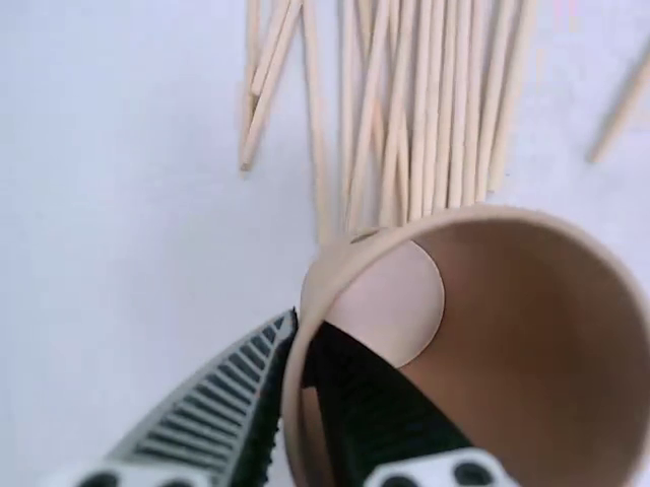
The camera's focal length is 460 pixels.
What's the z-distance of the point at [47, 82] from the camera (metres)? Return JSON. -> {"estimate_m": 0.320}
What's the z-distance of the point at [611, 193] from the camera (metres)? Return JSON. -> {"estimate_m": 0.189}
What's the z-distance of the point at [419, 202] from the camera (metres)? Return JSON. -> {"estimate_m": 0.222}
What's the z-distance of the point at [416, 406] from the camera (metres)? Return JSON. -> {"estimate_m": 0.093}
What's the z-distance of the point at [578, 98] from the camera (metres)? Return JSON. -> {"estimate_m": 0.192}
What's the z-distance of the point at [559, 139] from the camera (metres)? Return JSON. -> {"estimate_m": 0.196}
